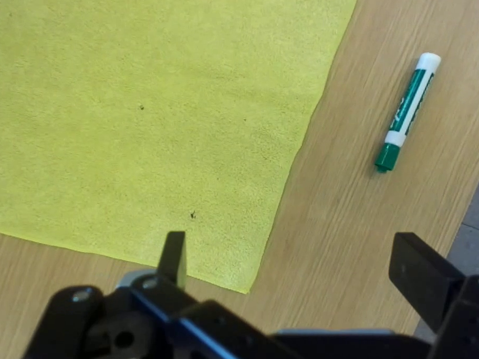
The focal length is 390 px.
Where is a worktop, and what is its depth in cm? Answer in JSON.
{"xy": [342, 236], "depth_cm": 38.4}
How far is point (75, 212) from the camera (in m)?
0.354
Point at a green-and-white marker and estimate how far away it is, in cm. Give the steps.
Position in the image: (407, 112)
Endpoints: (380, 172), (432, 53)
Span in the image = √((432 − 380)² + (172 − 53)²) = 130 px
Physical span ≈ 12.0 cm
Depth = focal length × physical span ÷ span in the image = 390 × 12.0 ÷ 130 = 36.0 cm
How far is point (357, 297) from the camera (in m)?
0.392
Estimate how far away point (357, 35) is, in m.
0.366
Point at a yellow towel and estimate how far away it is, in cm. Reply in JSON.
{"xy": [116, 120], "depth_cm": 35.0}
